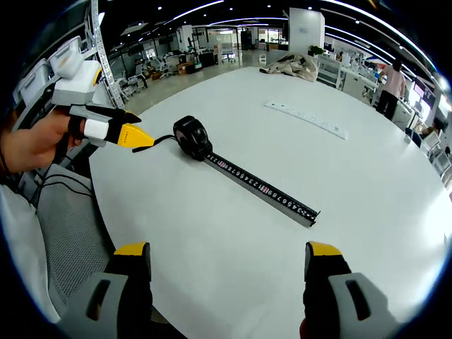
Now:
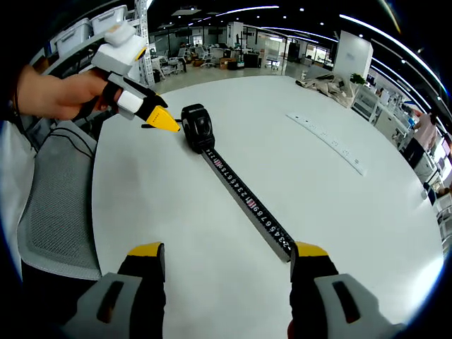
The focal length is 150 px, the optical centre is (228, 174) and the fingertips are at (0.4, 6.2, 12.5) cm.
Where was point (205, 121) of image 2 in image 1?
[201, 130]
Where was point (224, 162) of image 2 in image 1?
[228, 162]
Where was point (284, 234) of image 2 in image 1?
[300, 204]
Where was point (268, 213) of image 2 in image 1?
[281, 193]
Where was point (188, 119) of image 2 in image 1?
[184, 132]
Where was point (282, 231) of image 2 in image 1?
[298, 203]
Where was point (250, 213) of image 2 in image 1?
[267, 198]
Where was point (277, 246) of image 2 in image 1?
[297, 217]
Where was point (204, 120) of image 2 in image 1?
[200, 129]
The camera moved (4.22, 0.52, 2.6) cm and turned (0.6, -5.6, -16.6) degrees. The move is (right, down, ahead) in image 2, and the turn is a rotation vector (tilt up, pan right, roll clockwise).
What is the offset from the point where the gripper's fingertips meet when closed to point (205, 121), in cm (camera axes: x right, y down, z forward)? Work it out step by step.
Same point in image 1: (201, 130)
Lens distortion: small
Without the rotation = (201, 130) rotated by (-0.6, 5.6, 16.6) degrees = (229, 128)
Shift in x = 229 − 205 = 24 px
Pixels from centre = 229 − 228 = 1 px
Depth = (focal length × move right − pixels from centre × move ahead) ÷ shift = (150 × 4.22 − 1 × 2.6) ÷ 24 = (633 − 2.6) ÷ 24 = 630.4 ÷ 24 = 26.3 cm
Right of the camera ≈ -4.3 cm
Down from the camera ≈ -9.9 cm
From the fingertips = (right, down, depth) − fingertips = (-4.3, -9.9, 26.3) − (0.4, 6.2, 12.5) = (-4.7, -16.1, 13.8) cm
Between the fingers? no
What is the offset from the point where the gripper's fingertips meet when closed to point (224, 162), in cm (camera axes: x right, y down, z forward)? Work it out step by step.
Same point in image 1: (228, 162)
Lens distortion: small
Without the rotation = (228, 162) rotated by (-0.6, 5.6, 16.6) degrees = (246, 166)
Shift in x = 246 − 224 = 22 px
Pixels from centre = 246 − 228 = 18 px
Depth = (focal length × move right − pixels from centre × move ahead) ÷ shift = (150 × 4.22 − 18 × 2.6) ÷ 22 = (633 − 46.8) ÷ 22 = 586.2 ÷ 22 = 26.6 cm
Right of the camera = (x − centre x) × depth ÷ focal length = (224 − 228) × 26.6 ÷ 150 = -0.7 cm
Down from the camera = (y − centre y) × depth ÷ focal length = (162 − 174) × 26.6 ÷ 150 = -2.1 cm
From the fingertips = (right, down, depth) − fingertips = (-0.7, -2.1, 26.6) − (0.4, 6.2, 12.5) = (-1.1, -8.3, 14.1) cm
Between the fingers? no
